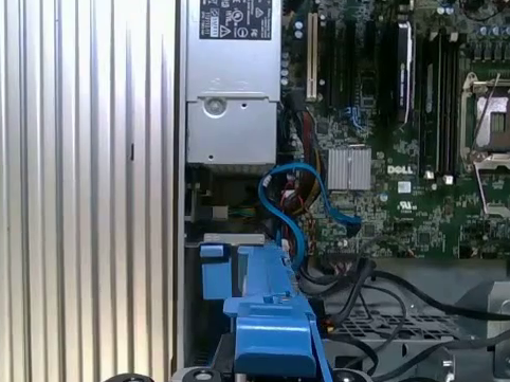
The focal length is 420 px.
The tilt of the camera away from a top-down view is 4 degrees.
